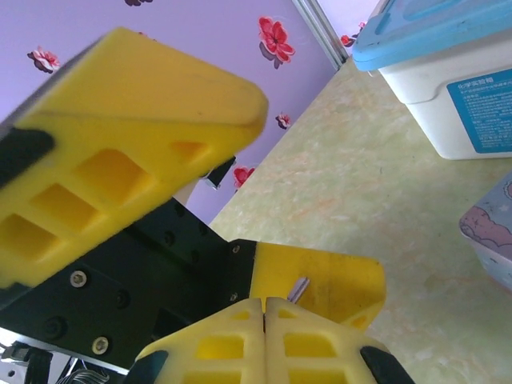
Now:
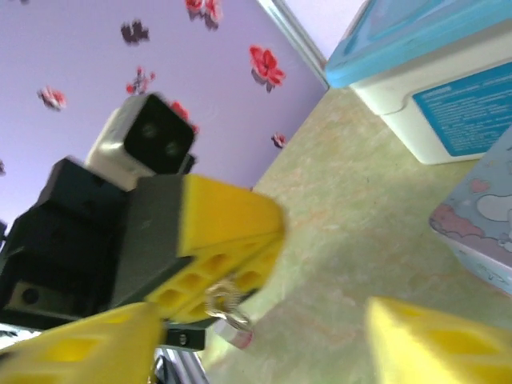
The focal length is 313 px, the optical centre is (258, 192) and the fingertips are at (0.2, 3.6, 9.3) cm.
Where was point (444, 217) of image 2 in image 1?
[477, 222]
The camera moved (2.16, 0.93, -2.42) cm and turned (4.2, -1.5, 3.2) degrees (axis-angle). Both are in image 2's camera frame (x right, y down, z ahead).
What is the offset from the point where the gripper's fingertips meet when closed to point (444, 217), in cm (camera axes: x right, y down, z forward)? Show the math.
Same point in image 1: (477, 222)
Lens distortion: small
Without the rotation = (477, 222) rotated by (-4.2, 1.5, -3.2) degrees = (493, 233)
Disparity in x = 493 - 444 = 49 px
Pixels from centre = 493 - 258 = 235 px
Depth = (focal length * move right - pixels from centre * move ahead) / disparity = (313 * 2.16 - 235 * (-2.42)) / 49 = (676.08 - (-568.7)) / 49 = 1244.78 / 49 = 25.4 cm
Right of the camera: about 15.3 cm
Down from the camera: about 2.0 cm
Offset = (right, down, depth) - fingertips = (15.3, 2.0, 25.4) - (0.2, 3.6, 9.3) = (15.1, -1.6, 16.1) cm
If I closed now, would that point be between the fingertips? no
